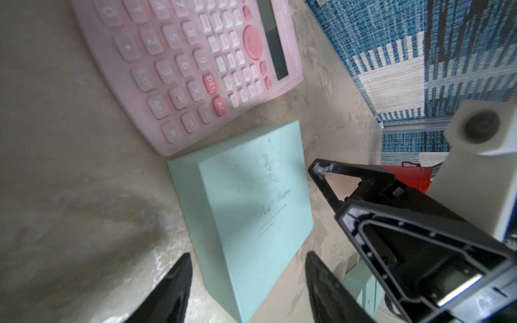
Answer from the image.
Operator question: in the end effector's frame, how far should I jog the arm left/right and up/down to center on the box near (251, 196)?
right by 0.1 cm, up by 2.5 cm
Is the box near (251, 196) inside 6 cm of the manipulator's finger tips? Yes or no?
yes
